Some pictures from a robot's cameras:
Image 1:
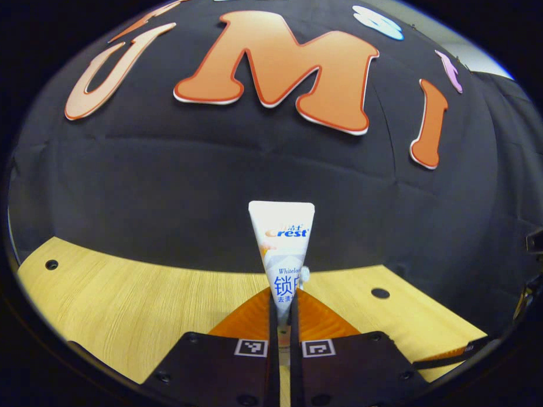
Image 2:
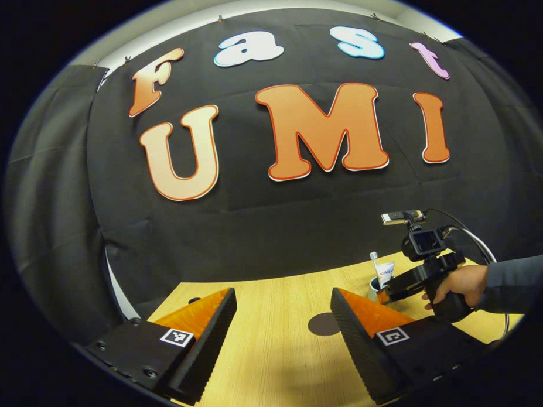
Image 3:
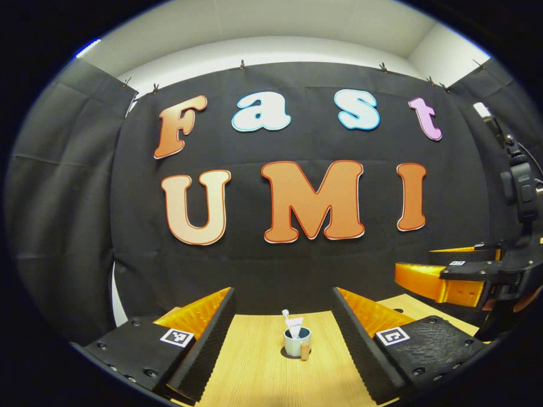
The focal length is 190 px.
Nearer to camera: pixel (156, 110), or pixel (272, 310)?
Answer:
pixel (272, 310)
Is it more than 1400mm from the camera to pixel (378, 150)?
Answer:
no
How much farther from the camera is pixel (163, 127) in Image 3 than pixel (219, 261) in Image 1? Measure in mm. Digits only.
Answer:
367
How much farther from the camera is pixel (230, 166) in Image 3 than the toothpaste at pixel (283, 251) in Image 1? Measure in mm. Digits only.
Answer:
608
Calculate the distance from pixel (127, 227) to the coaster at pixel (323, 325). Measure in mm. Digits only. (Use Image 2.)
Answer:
823
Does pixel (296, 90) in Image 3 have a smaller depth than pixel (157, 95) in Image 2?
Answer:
no
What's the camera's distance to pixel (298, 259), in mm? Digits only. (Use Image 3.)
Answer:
671
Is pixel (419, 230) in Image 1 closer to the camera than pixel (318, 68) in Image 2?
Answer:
no
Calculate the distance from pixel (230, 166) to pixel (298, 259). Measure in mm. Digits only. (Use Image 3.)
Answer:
485
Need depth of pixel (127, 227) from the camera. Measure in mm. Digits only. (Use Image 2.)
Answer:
615
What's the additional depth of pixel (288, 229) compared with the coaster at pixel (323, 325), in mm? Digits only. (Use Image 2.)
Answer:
217
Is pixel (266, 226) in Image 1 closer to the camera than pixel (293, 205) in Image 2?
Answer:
yes
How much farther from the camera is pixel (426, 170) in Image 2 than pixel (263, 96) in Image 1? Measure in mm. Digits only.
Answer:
236
